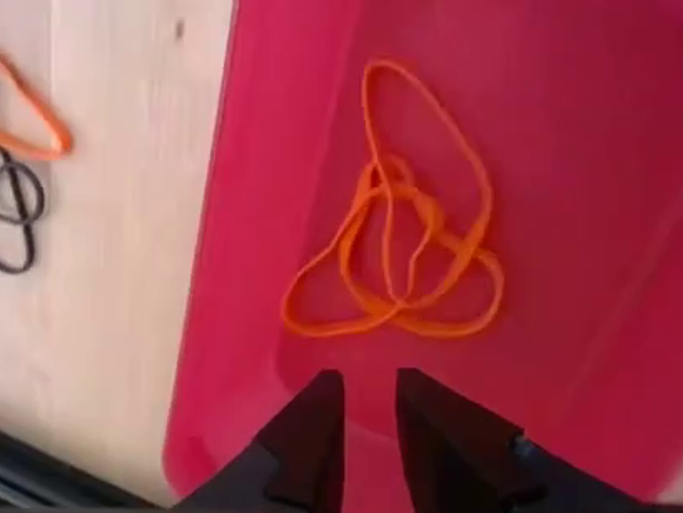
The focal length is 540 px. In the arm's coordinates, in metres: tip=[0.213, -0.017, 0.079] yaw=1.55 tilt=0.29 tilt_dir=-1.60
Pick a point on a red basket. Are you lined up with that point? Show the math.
Red basket: pixel (612, 218)
Spot straight below the gripper: (418, 277)
Error right in the picture ≈ 0.058 m
Error up in the picture ≈ 0.024 m
Picture right, in the arm's axes = (cos(yaw), sin(yaw)) = (cos(1.55), sin(1.55)) = (0.021, 1.000)
Picture up, in the arm's axes = (-sin(yaw), cos(yaw)) = (-1.000, 0.021)
Move = error right · picture right + error up · picture up = 0.058 · (0.021, 1.000) + 0.024 · (-1.000, 0.021) = (-0.023, 0.059) m
New position = tip + move = (0.213, -0.017) + (-0.023, 0.059) = (0.190, 0.042) m
Distance to move = √((-0.023)² + 0.059²) = 0.063 m
Lined up (within 0.02 m)? 0.063 ≥ 0.02, so no
